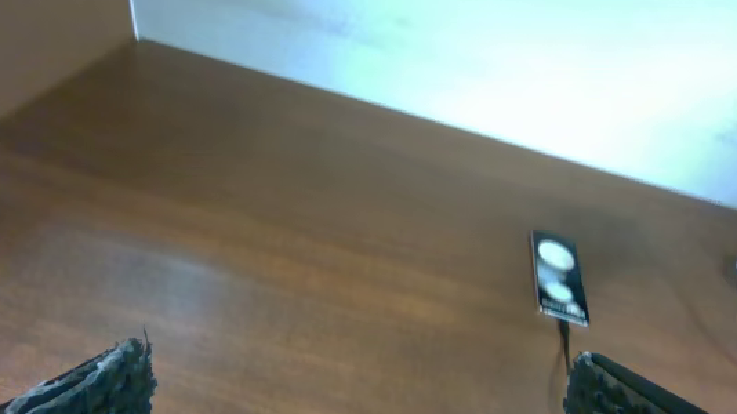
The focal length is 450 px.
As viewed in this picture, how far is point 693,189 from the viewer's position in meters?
0.925

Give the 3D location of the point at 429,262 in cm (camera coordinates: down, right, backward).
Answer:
(7.6, 8.4, -61.0)

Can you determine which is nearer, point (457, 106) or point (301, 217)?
point (301, 217)

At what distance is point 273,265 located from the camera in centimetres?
54.5

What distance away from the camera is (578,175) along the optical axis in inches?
34.84

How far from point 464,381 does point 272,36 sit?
697 mm

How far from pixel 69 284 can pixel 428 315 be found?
15.56 inches

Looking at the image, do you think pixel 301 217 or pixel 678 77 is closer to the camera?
pixel 301 217

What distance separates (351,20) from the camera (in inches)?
32.11

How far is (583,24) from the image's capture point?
30.01 inches

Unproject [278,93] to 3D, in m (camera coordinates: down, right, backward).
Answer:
(-0.217, -0.172, -0.860)

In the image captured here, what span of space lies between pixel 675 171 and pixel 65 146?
1.083m

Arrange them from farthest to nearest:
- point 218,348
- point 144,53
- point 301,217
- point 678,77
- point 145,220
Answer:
1. point 144,53
2. point 678,77
3. point 301,217
4. point 145,220
5. point 218,348

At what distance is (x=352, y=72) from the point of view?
876mm

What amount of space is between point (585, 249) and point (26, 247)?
0.755 metres

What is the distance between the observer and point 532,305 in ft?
1.942

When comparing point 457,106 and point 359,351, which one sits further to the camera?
point 457,106

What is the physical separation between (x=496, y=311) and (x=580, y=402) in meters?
0.498

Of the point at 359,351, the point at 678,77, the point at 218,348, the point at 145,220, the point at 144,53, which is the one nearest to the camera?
the point at 218,348

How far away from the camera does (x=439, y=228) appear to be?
2.189 feet

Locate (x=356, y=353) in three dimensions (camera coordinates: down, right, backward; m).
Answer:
(0.158, -0.013, -0.480)

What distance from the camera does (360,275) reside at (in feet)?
1.852

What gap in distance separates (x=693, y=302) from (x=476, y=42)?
0.552m
